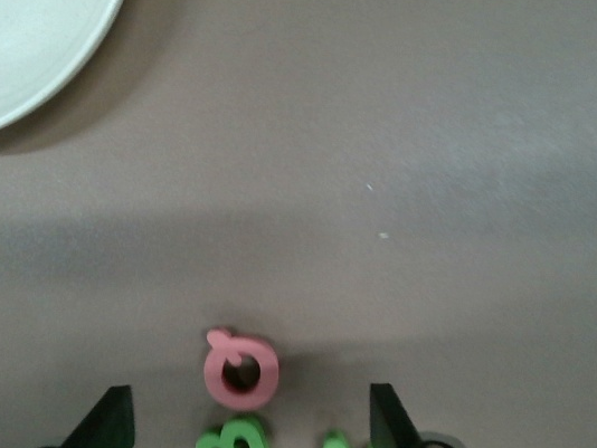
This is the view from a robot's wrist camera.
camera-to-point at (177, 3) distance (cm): 19
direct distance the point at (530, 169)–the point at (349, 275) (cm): 9
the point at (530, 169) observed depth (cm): 19
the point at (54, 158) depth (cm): 19
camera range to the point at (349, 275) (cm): 19
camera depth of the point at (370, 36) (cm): 19
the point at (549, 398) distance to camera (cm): 19
